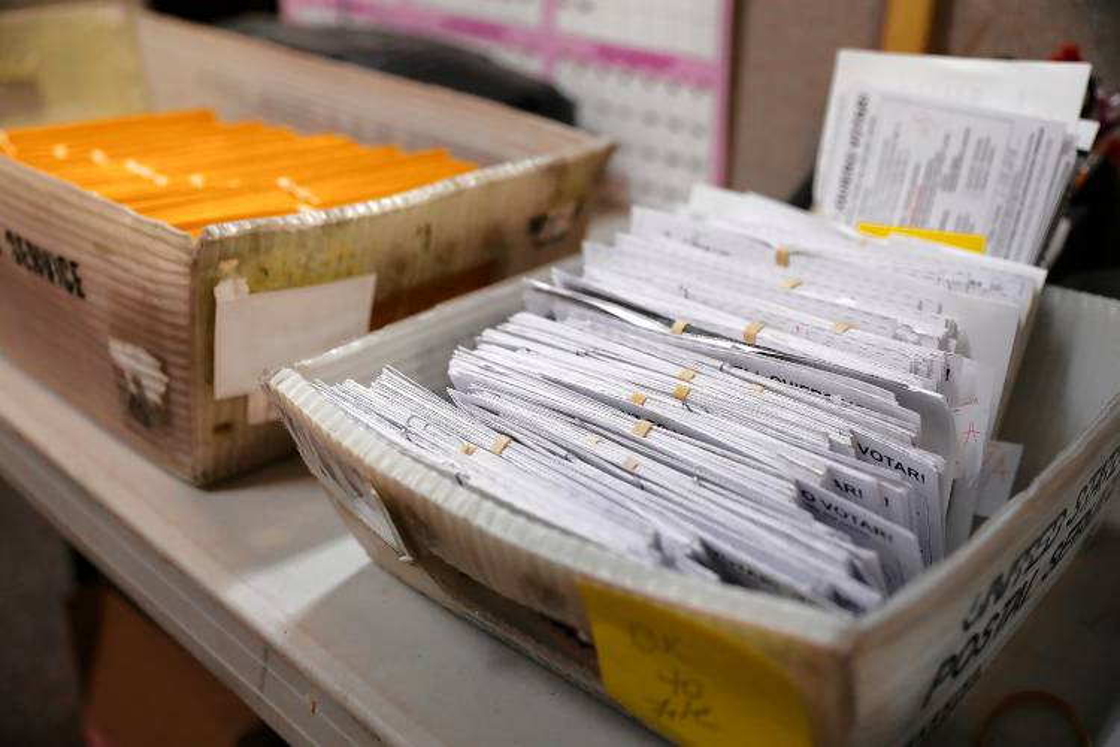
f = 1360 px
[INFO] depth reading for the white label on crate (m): 0.98
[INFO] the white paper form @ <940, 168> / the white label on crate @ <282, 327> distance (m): 0.51
